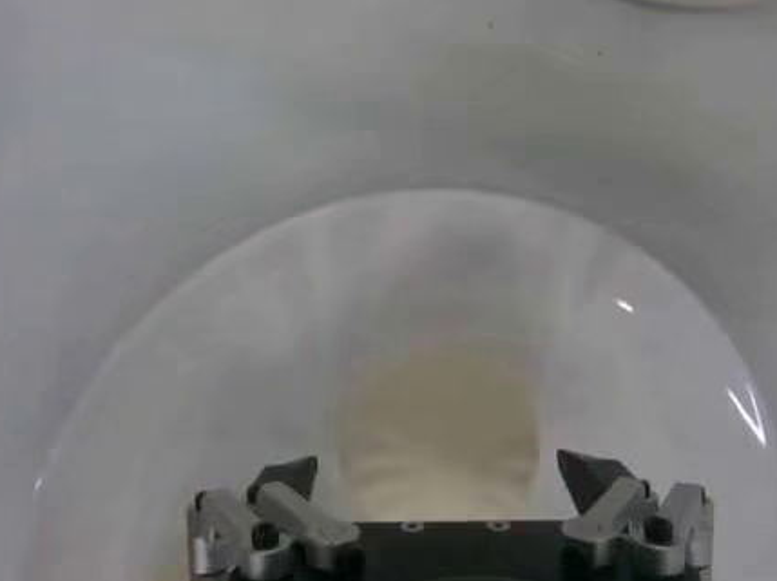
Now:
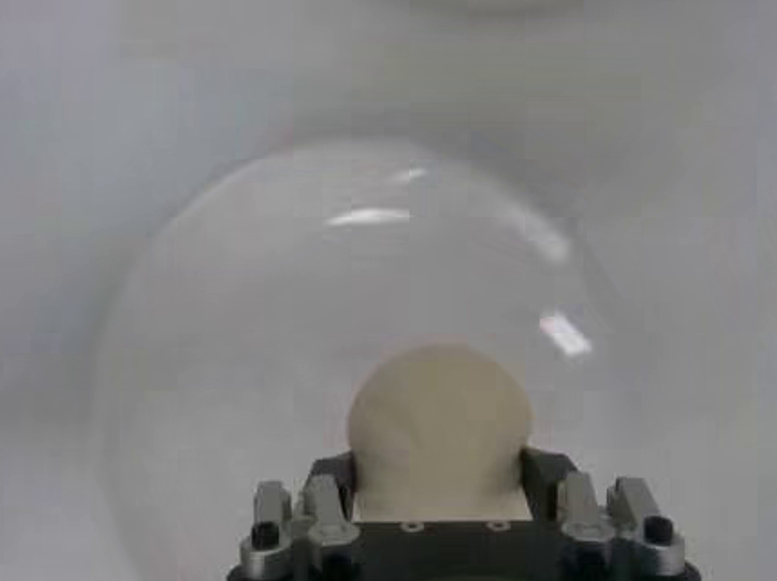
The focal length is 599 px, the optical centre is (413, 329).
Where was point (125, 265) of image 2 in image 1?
[99, 344]
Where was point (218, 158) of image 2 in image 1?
[248, 195]
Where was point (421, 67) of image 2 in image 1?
[558, 80]
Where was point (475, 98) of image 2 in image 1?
[631, 132]
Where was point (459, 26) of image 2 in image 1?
[620, 22]
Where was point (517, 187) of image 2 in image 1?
[675, 266]
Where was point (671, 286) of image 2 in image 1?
out of view
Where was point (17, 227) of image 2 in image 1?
out of view
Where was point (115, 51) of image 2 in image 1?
[111, 24]
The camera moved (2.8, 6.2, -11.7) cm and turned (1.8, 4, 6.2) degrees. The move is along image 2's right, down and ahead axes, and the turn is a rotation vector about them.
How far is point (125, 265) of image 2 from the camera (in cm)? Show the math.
In image 1: (99, 344)
Lens distortion: small
With the camera's turn undone = (99, 344) rotated by (-1.8, -4, -6.2) degrees = (48, 401)
Disparity in y = 401 - 265 = 136 px
Pixels from centre = 401 - 329 = 72 px
Depth = (focal length * move down - pixels from centre * move ahead) / disparity = (599 * 6.2 - 72 * (-11.7)) / 136 = (3713.8 - (-842.4)) / 136 = 4556.2 / 136 = 33.5 cm
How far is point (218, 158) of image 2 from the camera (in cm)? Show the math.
In image 1: (248, 195)
Lens distortion: small
With the camera's turn undone = (248, 195) rotated by (-1.8, -4, -6.2) degrees = (190, 233)
Disparity in y = 233 - 158 = 75 px
Pixels from centre = 233 - 329 = -96 px
Depth = (focal length * move down - pixels from centre * move ahead) / disparity = (599 * 6.2 - (-96) * (-11.7)) / 75 = (3713.8 - 1123.2) / 75 = 2590.6 / 75 = 34.5 cm
